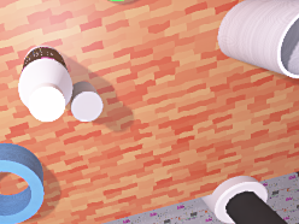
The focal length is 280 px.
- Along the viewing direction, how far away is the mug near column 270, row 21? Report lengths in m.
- 0.340 metres
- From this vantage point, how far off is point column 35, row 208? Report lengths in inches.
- 14.1 inches
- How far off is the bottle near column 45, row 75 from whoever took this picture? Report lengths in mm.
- 235 millimetres
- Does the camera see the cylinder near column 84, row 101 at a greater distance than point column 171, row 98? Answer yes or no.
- no
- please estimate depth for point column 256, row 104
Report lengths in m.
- 0.477 metres
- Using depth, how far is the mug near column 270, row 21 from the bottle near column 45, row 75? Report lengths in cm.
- 23.2 centimetres
